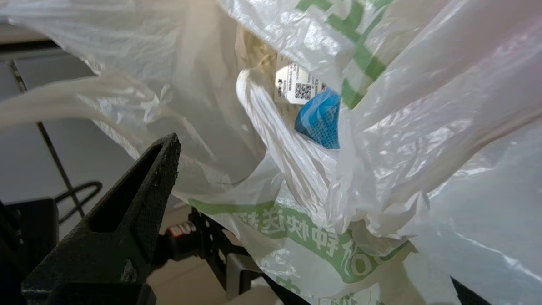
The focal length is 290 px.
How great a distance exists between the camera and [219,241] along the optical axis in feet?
2.197

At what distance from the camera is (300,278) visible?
8.70 inches

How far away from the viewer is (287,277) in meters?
0.229

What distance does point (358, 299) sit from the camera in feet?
0.648

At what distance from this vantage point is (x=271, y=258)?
0.763 ft

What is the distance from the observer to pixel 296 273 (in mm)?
222

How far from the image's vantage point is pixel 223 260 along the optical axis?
25.62 inches

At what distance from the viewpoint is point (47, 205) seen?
21.5cm

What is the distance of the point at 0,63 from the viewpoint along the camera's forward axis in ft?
2.120
